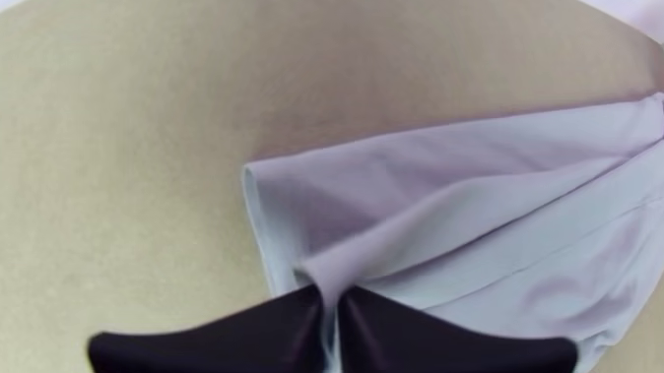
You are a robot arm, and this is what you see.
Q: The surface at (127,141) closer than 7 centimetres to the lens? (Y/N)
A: N
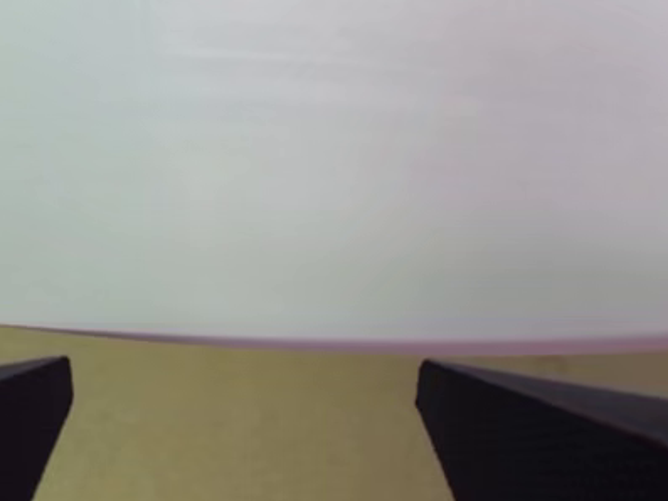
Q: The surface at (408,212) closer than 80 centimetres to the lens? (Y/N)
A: Y
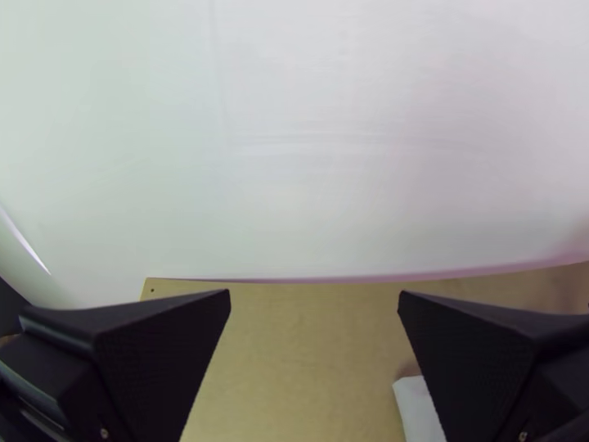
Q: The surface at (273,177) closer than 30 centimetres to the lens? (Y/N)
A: N
